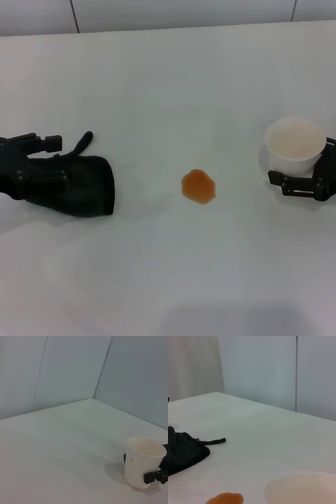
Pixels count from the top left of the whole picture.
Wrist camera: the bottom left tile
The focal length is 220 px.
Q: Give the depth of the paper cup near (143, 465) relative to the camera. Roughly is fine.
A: roughly 16 inches
